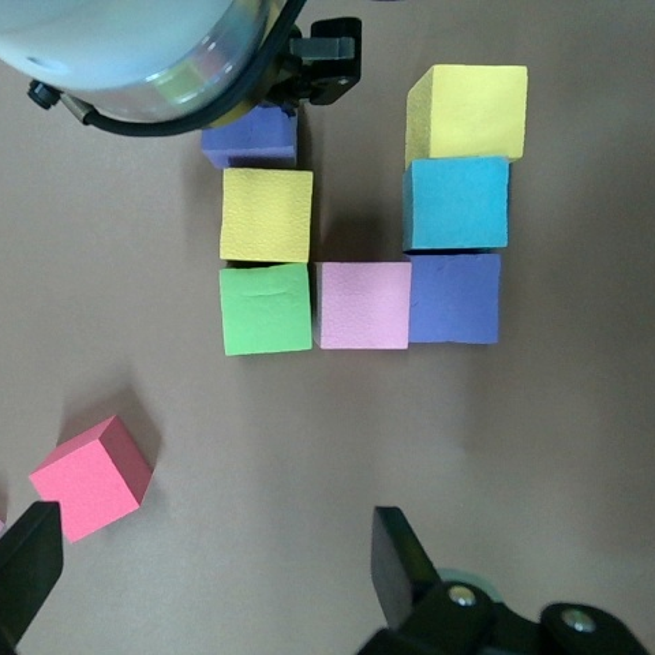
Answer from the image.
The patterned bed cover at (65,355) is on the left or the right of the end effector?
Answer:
The camera can't see the patterned bed cover from here.
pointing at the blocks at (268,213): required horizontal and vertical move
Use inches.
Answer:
0.8 inches to the right; 4.9 inches up
